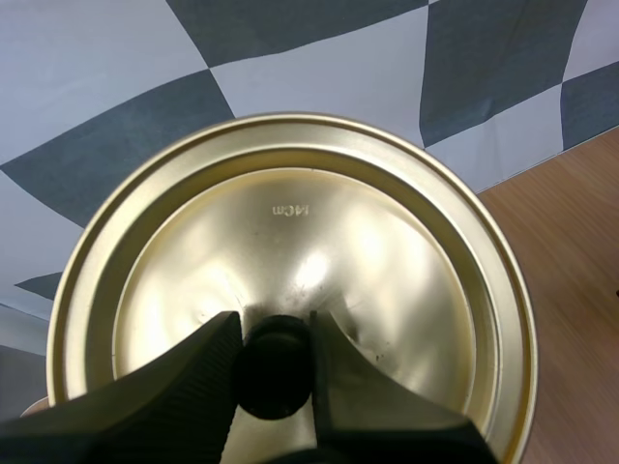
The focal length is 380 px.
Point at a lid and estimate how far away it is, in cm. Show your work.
Position in the image: (269, 215)
Endpoints: (77, 245), (529, 302)
Size in the image = √((529 - 77)² + (302 - 245)²) = 456 px
Real size ≈ 16.1 cm
Distance = focal length · real size / size in the image = 380 · 16.1 / 456 = 13.4 cm
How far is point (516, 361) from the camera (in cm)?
12.6
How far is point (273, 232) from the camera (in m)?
0.144
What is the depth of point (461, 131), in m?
0.380
